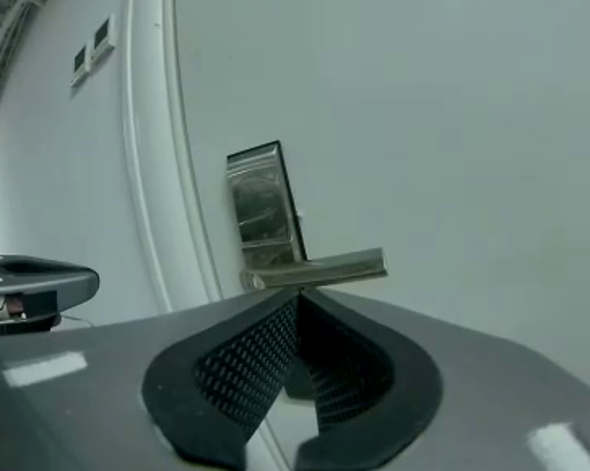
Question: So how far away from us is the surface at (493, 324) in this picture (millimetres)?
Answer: It's roughly 196mm from the lens.

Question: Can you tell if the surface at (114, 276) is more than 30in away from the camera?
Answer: No

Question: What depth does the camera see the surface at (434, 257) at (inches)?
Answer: It's roughly 8.0in from the lens.

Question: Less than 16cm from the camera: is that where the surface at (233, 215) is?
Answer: No

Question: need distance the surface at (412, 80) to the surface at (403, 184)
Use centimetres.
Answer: Looks like 9.4cm.

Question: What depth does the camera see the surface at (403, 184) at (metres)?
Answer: 0.198m.

